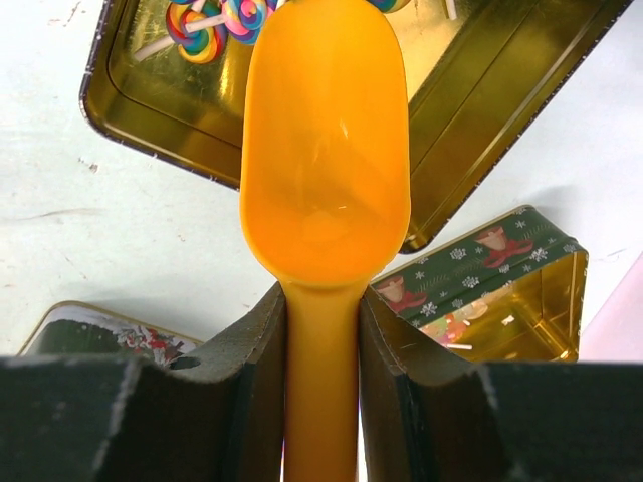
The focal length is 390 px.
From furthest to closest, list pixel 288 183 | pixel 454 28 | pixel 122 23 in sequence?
pixel 454 28 > pixel 122 23 > pixel 288 183

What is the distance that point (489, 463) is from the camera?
32mm

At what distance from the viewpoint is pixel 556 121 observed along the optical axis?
0.254 metres

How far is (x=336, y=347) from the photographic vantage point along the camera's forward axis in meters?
0.120

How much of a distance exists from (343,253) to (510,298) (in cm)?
29.6

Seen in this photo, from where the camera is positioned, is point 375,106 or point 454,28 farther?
point 454,28

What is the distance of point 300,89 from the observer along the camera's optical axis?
131 mm

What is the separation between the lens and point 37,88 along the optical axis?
0.558ft

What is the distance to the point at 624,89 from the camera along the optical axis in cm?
25.4

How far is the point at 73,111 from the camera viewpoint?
0.179m

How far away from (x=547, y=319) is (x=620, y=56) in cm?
23.7

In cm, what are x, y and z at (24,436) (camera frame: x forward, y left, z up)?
(3.1, 2.4, -1.5)

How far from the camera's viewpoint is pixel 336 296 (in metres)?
0.121

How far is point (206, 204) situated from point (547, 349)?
1.116ft

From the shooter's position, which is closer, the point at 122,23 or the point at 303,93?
the point at 303,93

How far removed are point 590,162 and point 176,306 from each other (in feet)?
1.024

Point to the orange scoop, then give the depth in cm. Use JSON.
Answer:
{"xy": [324, 151], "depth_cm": 12.9}

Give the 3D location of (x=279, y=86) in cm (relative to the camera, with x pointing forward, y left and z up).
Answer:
(13.1, 1.6, 5.3)
